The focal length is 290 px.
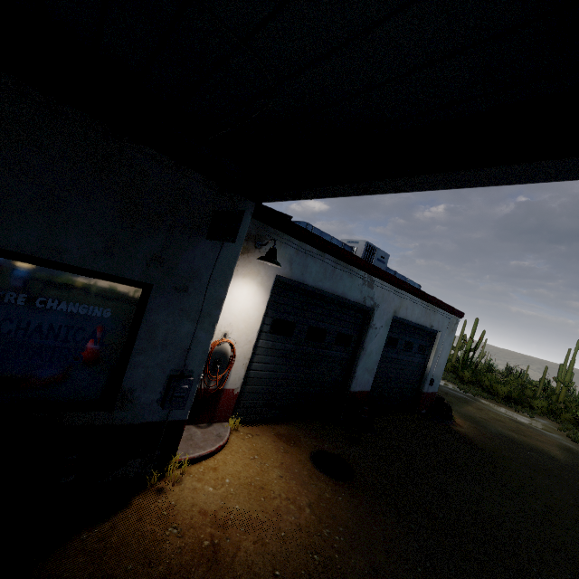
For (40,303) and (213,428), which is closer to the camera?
(40,303)

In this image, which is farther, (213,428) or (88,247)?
(213,428)

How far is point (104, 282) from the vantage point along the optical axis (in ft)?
10.6

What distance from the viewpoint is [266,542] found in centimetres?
347

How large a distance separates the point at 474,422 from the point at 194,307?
1533 cm

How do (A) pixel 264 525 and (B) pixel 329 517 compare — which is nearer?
(A) pixel 264 525

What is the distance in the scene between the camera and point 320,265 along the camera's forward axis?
6410 millimetres

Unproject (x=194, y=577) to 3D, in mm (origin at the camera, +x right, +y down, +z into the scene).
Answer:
(-926, 2823, 2836)

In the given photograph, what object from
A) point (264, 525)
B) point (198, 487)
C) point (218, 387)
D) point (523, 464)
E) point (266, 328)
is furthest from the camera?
point (523, 464)

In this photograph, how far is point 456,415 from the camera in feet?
44.6

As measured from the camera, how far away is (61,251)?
9.50 feet

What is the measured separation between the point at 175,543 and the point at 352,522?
257cm

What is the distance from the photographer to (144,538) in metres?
3.09

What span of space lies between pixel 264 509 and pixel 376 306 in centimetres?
554

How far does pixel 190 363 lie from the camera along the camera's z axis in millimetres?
3979

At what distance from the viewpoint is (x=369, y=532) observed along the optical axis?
4215 millimetres

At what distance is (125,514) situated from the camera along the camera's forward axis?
331 cm

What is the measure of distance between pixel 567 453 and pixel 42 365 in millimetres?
19767

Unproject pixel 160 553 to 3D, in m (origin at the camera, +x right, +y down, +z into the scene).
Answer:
(-1.33, 2.72, 2.99)

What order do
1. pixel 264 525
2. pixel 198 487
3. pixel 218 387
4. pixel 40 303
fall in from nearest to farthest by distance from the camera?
pixel 40 303
pixel 264 525
pixel 198 487
pixel 218 387

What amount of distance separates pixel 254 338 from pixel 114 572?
355cm

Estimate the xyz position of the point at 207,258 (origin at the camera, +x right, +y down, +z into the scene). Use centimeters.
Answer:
(-109, -41, 385)

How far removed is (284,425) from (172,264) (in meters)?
4.82
